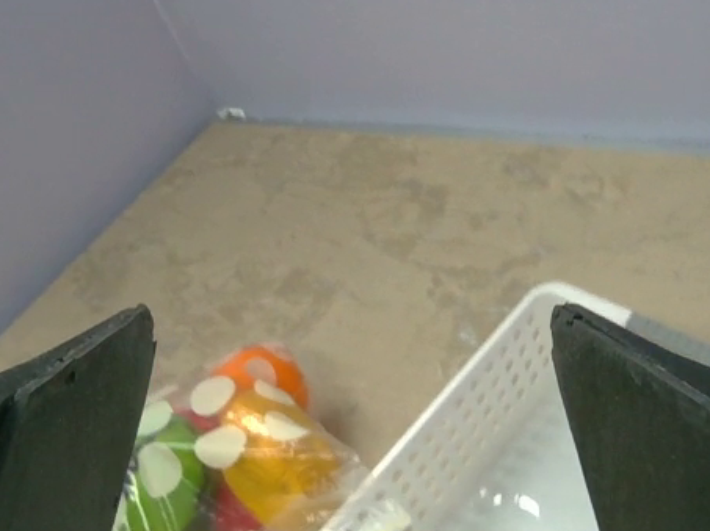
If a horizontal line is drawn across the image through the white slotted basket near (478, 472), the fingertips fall above it.
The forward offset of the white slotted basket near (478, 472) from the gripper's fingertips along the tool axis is 3.6 inches.
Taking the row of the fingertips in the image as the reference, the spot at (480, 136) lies above it.
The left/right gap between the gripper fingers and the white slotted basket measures 3.2 inches to the right.
